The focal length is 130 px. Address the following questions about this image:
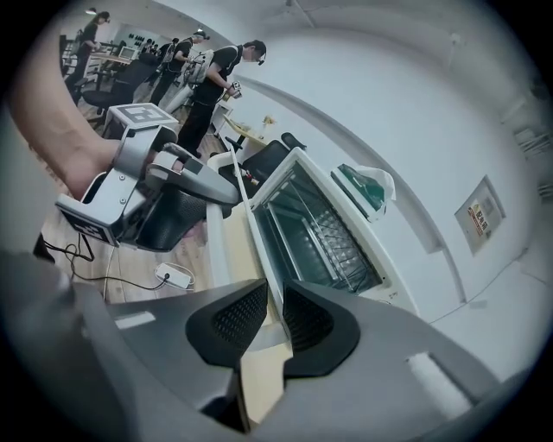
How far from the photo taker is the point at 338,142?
46.01 inches

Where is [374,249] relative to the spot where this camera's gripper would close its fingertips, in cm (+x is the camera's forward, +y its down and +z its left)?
(5.2, -0.6, -14.6)

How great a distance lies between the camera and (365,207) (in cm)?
24.6

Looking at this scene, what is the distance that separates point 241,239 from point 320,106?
1578 millimetres

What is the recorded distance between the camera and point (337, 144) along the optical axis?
1177 mm

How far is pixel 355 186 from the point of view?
264 millimetres

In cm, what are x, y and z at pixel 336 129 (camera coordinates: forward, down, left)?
(116.3, -93.8, -63.0)

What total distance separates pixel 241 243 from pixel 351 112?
1475 millimetres

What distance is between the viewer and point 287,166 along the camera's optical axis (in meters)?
0.328

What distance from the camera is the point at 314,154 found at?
4.359ft

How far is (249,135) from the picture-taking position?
1.397 m

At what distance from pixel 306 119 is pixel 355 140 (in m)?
0.675

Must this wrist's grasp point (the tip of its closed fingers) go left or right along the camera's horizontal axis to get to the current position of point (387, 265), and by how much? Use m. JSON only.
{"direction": "right", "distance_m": 0.159}

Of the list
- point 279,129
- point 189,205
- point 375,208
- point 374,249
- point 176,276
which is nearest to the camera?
point 189,205

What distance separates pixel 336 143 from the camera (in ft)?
3.869

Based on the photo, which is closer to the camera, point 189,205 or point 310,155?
point 189,205

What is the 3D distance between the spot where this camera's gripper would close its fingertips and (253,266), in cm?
23.8

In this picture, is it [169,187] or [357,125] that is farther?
[357,125]

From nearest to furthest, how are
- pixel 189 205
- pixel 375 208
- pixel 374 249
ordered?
1. pixel 189 205
2. pixel 374 249
3. pixel 375 208

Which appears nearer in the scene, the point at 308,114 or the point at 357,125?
the point at 357,125

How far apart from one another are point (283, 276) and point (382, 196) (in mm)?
310

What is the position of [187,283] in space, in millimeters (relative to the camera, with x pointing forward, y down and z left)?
(704, 439, 595)

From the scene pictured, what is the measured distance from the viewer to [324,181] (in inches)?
9.29

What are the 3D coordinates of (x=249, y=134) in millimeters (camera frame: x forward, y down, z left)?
(1424, -1018, 344)

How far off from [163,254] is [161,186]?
96.4 centimetres

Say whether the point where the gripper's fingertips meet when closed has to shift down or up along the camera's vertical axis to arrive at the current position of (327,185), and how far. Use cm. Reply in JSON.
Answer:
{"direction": "up", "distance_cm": 11.3}

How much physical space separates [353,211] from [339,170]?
166mm
